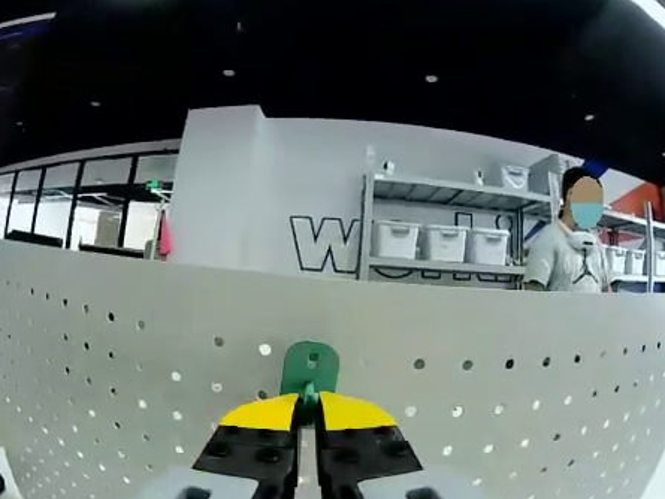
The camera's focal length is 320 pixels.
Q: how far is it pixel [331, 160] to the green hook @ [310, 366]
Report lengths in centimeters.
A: About 269.0 centimeters, straight-line.
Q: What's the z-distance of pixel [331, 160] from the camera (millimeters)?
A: 2694 millimeters from the camera.
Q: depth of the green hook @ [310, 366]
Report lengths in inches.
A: About 5.3 inches.
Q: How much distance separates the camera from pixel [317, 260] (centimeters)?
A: Roughly 262.0 centimeters from the viewpoint.
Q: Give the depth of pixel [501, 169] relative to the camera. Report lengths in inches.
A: Estimated at 89.1 inches.
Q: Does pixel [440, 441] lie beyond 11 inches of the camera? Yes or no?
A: no
